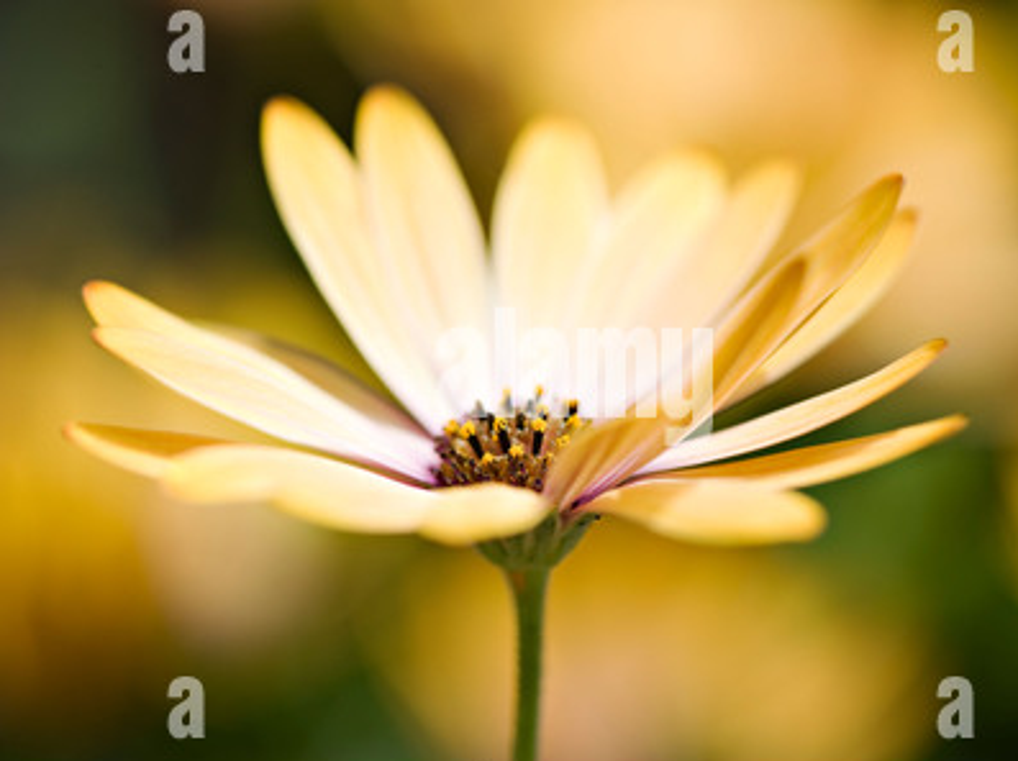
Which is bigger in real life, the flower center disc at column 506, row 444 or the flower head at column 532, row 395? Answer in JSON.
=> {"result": "flower head"}
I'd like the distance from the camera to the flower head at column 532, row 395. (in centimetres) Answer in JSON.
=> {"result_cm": 14.7}
